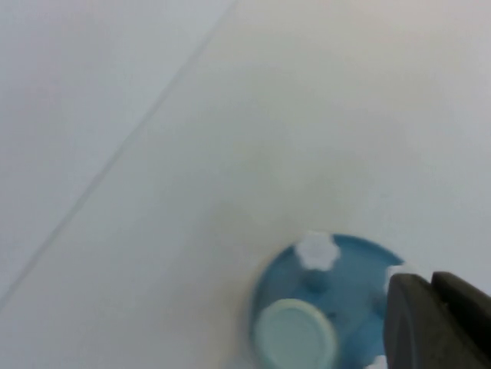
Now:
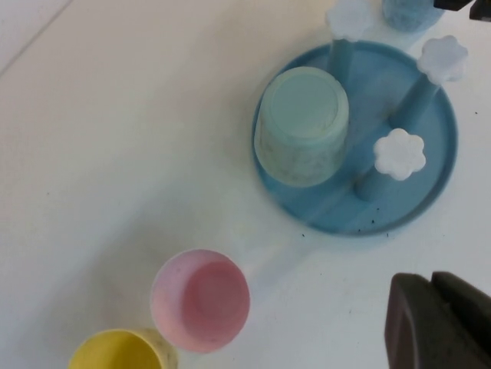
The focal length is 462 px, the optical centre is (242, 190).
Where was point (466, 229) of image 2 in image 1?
out of view
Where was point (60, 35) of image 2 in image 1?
[41, 248]
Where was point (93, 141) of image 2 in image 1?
[73, 351]
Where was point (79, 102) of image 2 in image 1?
[59, 312]
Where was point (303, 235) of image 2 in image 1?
out of view
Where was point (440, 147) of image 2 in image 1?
hidden
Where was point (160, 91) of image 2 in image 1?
[137, 293]
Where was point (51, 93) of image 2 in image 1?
[32, 306]
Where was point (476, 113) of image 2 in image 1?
hidden
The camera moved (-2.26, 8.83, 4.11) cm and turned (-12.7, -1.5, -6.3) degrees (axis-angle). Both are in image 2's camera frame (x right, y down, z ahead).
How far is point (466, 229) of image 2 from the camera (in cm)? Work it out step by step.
Match in image 1: out of view, so can't triangulate
Depth by eye ≈ 42.8 cm
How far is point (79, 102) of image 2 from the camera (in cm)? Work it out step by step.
Match in image 1: (59, 312)
Lens distortion: small
Corrected for the turn = (59, 312) rotated by (12.7, 1.5, 6.3) degrees = (71, 187)
Disparity in y = 187 - 102 = 85 px
Pixels from centre = 187 - 190 = -3 px
Depth = (focal length × move down - pixels from centre × move ahead) / disparity = (462 × 8.83 - (-3) × 4.11) / 85 = (4079.46 - (-12.33)) / 85 = 4091.79 / 85 = 48.1 cm
